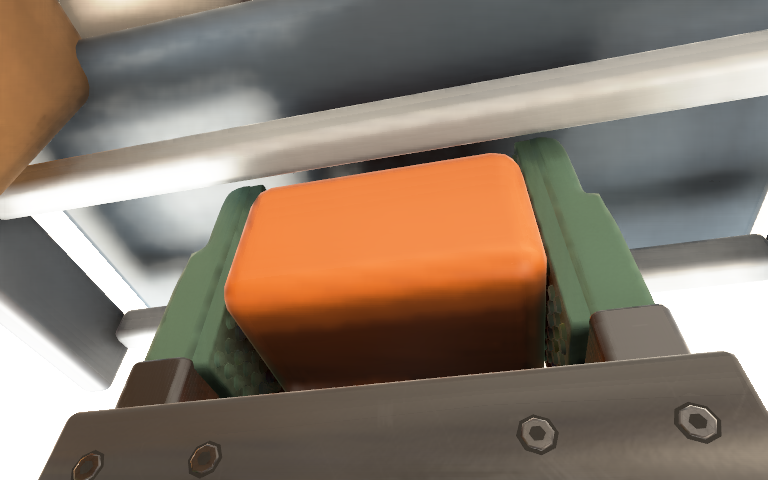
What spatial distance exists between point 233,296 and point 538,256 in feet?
0.177

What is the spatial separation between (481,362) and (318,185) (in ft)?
0.163

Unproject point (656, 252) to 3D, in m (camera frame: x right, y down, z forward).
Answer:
(0.077, 0.004, 0.138)

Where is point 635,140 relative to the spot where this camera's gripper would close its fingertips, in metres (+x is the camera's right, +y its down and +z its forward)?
(0.065, -0.022, 0.003)

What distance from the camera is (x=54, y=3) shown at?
0.117 metres

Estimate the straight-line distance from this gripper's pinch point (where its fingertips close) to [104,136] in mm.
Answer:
86

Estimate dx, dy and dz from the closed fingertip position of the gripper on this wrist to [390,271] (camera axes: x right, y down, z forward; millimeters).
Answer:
(-3, 11, -47)

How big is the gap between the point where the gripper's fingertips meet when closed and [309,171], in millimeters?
32

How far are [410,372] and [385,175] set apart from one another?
0.041 metres

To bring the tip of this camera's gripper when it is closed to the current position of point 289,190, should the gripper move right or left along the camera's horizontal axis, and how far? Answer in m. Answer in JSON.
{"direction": "left", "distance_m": 0.024}

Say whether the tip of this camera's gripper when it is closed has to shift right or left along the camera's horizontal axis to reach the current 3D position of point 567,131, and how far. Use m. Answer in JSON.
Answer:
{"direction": "right", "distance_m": 0.046}

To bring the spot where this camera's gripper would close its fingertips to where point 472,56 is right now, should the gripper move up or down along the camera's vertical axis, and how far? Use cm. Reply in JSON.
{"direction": "up", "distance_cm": 3.9}

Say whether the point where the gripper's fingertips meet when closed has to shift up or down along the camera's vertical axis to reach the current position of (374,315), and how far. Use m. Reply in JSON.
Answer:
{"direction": "down", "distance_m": 0.019}

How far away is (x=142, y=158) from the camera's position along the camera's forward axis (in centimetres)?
11.4

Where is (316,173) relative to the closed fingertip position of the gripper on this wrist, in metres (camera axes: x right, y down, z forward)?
(-0.024, -0.014, 0.014)

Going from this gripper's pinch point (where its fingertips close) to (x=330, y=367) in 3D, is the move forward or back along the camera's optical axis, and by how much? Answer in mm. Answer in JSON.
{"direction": "back", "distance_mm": 30}

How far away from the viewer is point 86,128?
13.6 cm

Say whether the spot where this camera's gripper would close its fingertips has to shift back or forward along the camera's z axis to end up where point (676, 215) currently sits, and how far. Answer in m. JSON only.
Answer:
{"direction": "forward", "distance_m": 0.021}

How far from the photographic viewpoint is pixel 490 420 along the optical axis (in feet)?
0.201

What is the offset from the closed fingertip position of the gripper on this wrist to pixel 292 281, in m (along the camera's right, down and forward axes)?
(-0.020, 0.013, -0.044)
